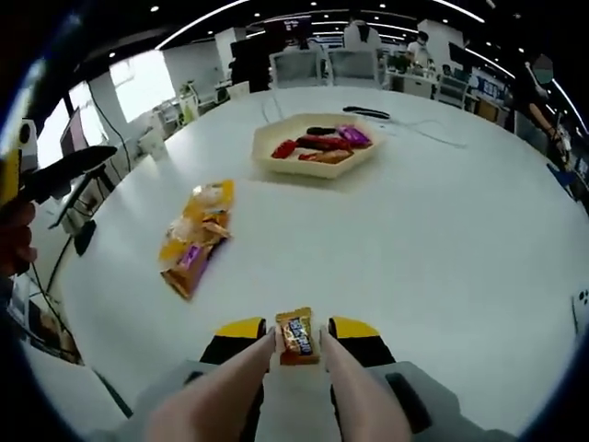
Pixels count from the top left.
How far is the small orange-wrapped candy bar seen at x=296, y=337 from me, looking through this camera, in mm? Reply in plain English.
The distance between the lens and the small orange-wrapped candy bar seen at x=296, y=337 is 114 mm.
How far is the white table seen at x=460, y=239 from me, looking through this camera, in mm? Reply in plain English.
The distance between the lens and the white table seen at x=460, y=239 is 153 mm.
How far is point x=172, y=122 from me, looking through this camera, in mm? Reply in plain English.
The distance between the lens and point x=172, y=122 is 3134 mm.
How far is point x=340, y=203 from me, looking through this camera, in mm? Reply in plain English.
The distance between the lens and point x=340, y=203 is 209 mm.
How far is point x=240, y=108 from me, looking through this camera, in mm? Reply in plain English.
The distance between the lens and point x=240, y=108 is 612 mm.
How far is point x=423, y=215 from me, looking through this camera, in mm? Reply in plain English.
The distance between the lens and point x=423, y=215 is 182 mm.
